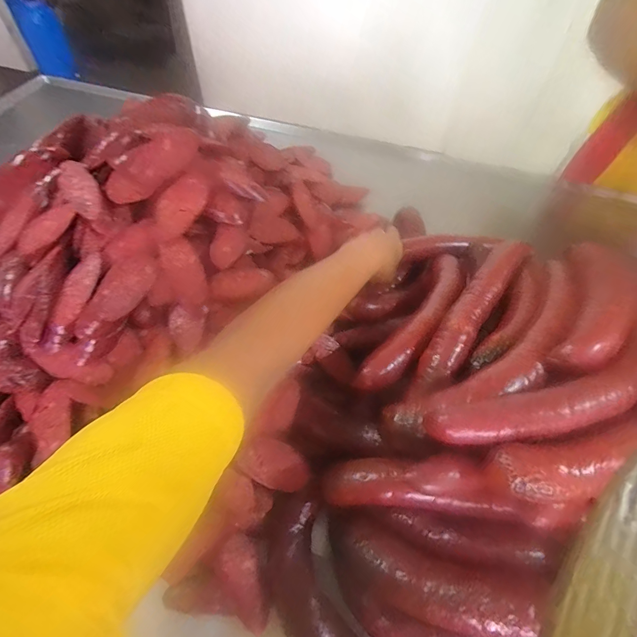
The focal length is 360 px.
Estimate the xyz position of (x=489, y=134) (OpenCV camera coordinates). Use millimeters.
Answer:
(929, -998, 1980)

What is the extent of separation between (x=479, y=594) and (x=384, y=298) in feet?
1.041

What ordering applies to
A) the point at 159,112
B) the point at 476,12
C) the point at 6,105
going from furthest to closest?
1. the point at 476,12
2. the point at 6,105
3. the point at 159,112

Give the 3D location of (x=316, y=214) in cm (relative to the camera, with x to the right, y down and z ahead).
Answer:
(-0.2, -15.4, 53.7)

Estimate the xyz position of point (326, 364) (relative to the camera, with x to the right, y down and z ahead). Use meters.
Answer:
(0.009, 0.054, 0.427)

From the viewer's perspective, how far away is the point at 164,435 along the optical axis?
7.62 inches

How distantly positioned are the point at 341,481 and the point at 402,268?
1.101 feet

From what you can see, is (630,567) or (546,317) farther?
(546,317)

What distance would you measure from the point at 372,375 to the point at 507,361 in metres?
0.121

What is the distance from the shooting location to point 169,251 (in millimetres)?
381

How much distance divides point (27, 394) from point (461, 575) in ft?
1.350

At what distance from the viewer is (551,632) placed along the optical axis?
0.578ft

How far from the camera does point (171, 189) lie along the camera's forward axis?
0.385 meters

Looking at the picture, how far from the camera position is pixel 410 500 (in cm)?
30.6

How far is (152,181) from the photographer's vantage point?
398mm

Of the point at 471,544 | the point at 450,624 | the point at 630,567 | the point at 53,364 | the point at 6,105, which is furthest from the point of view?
the point at 6,105

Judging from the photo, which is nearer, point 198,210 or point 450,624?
point 450,624

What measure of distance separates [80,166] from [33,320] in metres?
0.167

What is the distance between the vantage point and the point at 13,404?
352 mm

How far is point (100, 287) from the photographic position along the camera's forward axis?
348 mm

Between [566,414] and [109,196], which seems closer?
[566,414]

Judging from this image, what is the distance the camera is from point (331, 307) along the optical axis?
13.56 inches

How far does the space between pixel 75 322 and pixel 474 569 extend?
396 millimetres
